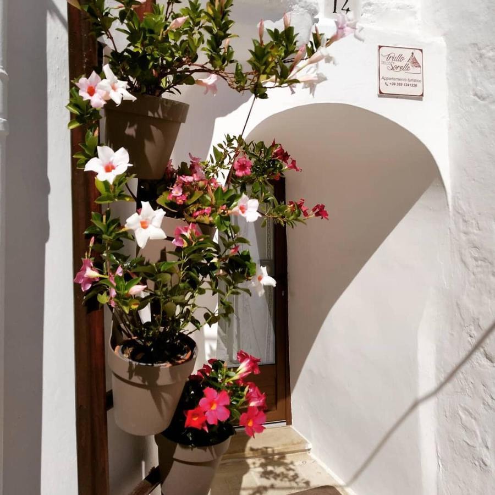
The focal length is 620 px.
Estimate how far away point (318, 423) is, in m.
3.233
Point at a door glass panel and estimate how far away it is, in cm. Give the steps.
Position in the image: (253, 307)
Edges: (235, 365), (260, 220)
Apparent span = sqrt((260 - 235)^2 + (365 - 220)^2) = 147 px
Real span: about 83.7 cm
Distance = focal length * real span / apparent span = 620 * 83.7 / 147 = 353.0 cm
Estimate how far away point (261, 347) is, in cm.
353.8
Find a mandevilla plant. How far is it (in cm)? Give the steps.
Position in the image: (219, 404)
Edges: (171, 439), (258, 372)
Apparent span = sqrt((258 - 171)^2 + (439 - 372)^2) = 110 px
Real span: about 28.2 cm
Distance = focal length * real span / apparent span = 620 * 28.2 / 110 = 158.9 cm
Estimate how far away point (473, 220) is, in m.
2.278
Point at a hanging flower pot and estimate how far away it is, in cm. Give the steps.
Position in the image: (147, 389)
Edges: (119, 427), (187, 336)
Apparent span = sqrt((187 - 119)^2 + (427 - 336)^2) = 114 px
Real span: about 26.4 cm
Distance = focal length * real span / apparent span = 620 * 26.4 / 114 = 143.6 cm
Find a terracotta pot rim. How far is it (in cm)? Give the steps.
Position in the image: (152, 108)
Edges: (107, 104), (187, 110)
Apparent span = sqrt((187 - 107)^2 + (110 - 104)^2) = 80 px
Real span: about 18.8 cm
Distance = focal length * real span / apparent span = 620 * 18.8 / 80 = 145.7 cm
